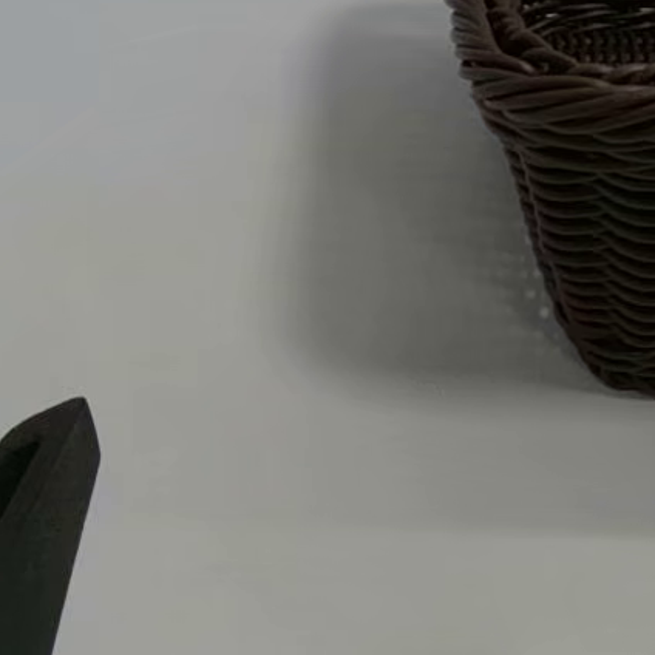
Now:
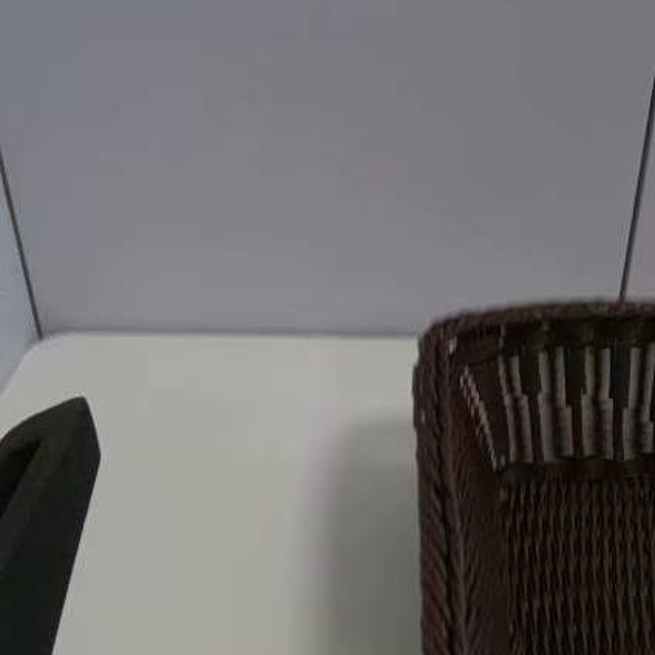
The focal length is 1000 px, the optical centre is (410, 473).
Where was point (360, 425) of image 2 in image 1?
[365, 7]
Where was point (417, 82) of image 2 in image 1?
out of view
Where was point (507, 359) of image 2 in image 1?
out of view
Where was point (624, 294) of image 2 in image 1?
out of view
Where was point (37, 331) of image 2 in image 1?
out of view
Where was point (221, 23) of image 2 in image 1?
out of view
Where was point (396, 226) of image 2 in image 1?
out of view
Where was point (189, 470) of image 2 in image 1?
[151, 42]
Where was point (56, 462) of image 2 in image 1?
on the gripper
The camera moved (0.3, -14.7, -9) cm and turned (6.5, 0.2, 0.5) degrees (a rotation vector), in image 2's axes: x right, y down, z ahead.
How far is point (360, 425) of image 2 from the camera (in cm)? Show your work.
In image 1: (365, 7)
Lens distortion: small
Corrected for the turn = (365, 7) rotated by (-6.5, -0.2, -0.5) degrees = (360, 139)
Disparity in y = 139 - 425 = -286 px
Pixels from centre = 139 - 473 = -334 px
Depth = (focal length * move down - pixels from centre * move ahead) / disparity = (1000 * (-14.7) - (-334) * (-9)) / (-286) = (-14700 - 3006) / (-286) = -17706 / (-286) = 61.9 cm
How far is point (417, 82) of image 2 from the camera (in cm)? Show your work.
In image 1: out of view, so can't triangulate
Estimated depth ≈ 59.8 cm
